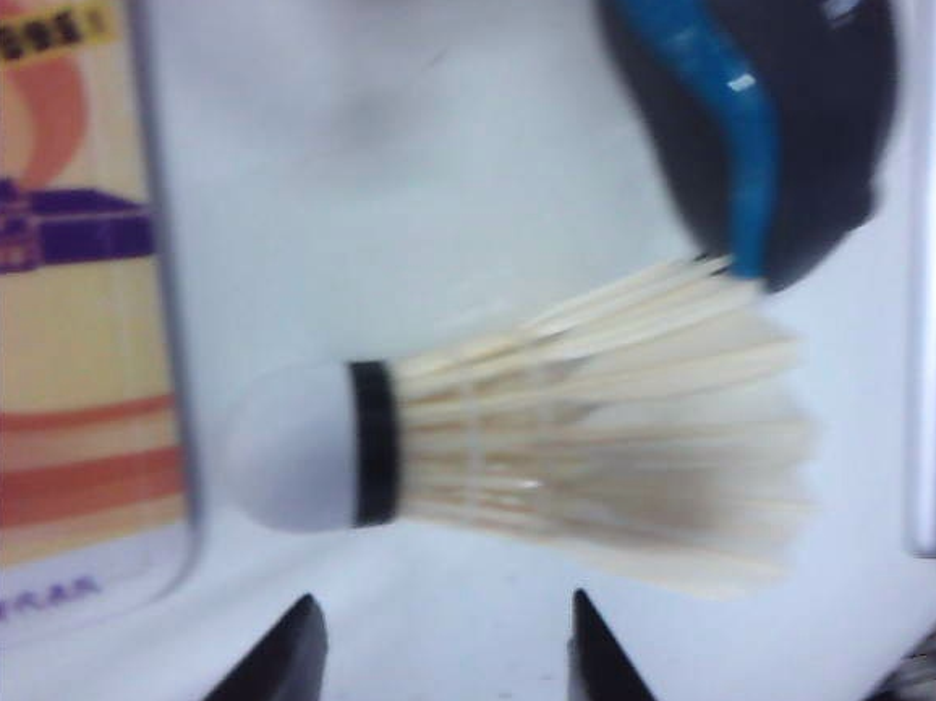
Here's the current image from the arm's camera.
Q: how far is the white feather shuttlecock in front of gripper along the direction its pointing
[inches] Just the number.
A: 1.9
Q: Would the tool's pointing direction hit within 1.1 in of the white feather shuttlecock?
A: Yes
